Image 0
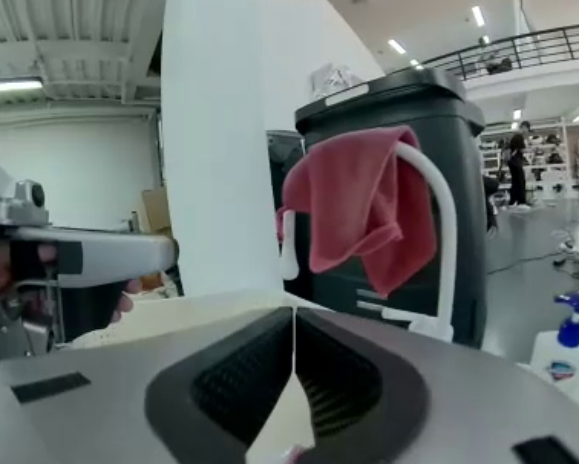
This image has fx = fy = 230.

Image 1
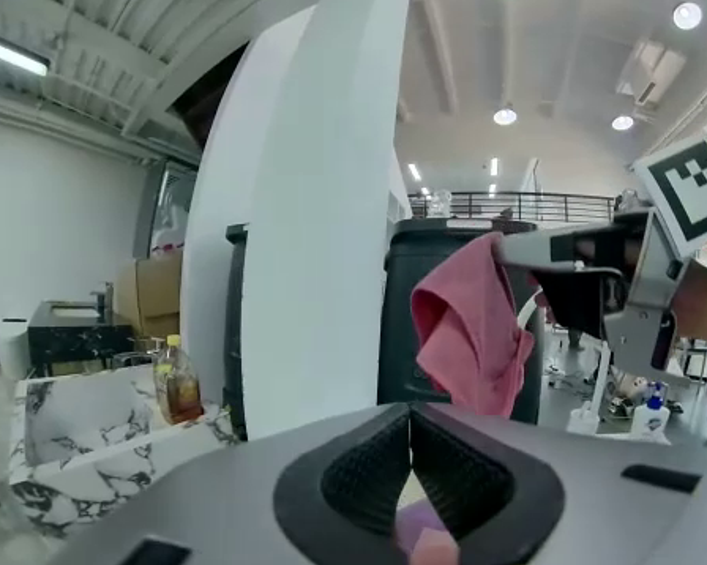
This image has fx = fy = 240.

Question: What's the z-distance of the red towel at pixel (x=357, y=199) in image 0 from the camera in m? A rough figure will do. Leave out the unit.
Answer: 0.2

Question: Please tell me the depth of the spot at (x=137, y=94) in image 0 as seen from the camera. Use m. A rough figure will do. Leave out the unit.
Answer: 2.6

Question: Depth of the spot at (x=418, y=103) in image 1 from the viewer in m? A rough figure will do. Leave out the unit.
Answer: 4.7

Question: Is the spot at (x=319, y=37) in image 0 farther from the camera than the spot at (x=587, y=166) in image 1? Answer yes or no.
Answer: No

